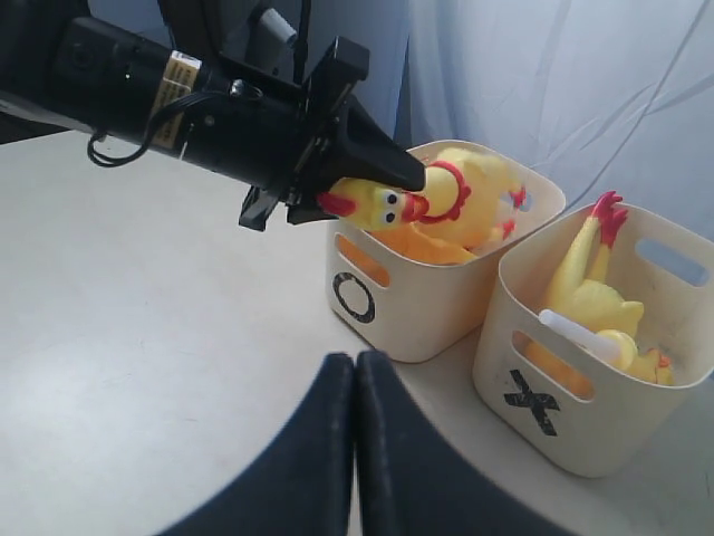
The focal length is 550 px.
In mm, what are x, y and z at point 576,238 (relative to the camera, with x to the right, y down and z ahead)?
(227, -8, 566)

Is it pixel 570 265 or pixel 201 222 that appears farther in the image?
pixel 201 222

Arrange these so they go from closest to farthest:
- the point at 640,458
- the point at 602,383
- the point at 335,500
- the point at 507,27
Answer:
1. the point at 335,500
2. the point at 602,383
3. the point at 640,458
4. the point at 507,27

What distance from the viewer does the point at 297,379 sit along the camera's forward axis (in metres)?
0.546

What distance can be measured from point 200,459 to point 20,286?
305 millimetres

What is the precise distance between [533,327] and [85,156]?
0.703 meters

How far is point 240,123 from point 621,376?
32.0cm

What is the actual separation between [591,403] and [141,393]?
0.393 m

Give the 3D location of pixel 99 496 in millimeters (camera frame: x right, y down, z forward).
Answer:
(-200, 196, 435)

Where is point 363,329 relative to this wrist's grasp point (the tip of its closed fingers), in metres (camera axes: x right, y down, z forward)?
(0.009, 0.058, 0.463)

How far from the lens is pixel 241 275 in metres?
0.661

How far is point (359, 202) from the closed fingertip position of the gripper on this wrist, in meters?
0.235

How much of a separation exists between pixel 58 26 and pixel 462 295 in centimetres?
38.7

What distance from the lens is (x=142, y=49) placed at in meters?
0.295

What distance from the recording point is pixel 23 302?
58.8 centimetres

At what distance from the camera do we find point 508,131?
0.885 metres

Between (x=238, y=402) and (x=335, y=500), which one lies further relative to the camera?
(x=238, y=402)

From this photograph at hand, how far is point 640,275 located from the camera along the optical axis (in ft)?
2.035

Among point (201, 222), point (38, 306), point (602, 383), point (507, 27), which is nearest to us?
point (602, 383)

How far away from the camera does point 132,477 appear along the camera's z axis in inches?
17.72

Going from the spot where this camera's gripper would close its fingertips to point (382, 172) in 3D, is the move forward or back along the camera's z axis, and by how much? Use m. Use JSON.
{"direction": "forward", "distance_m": 0.219}

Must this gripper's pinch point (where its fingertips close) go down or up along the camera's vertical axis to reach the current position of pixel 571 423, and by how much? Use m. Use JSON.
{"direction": "down", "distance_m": 0.116}

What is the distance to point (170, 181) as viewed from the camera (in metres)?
0.807

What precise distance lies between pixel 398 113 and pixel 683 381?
2.784 ft

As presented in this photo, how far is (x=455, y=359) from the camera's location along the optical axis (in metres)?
0.591

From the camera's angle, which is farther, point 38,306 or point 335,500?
point 38,306

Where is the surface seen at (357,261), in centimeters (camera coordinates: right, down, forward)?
(0.3, 1.6, 54.3)
